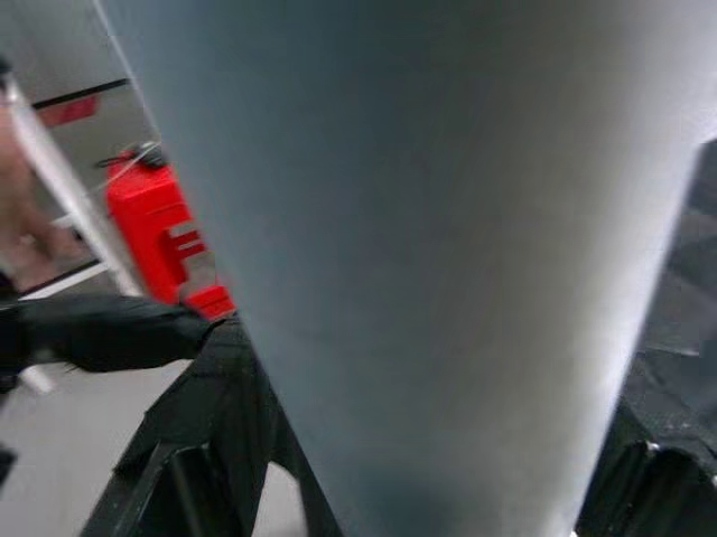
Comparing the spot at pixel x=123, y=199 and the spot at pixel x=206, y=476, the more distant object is the spot at pixel x=123, y=199.
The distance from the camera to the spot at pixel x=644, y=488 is six centimetres.
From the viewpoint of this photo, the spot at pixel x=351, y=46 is three centimetres away.
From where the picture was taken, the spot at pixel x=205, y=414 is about seven centimetres away.
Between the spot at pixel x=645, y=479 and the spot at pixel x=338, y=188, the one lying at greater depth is the spot at pixel x=645, y=479.
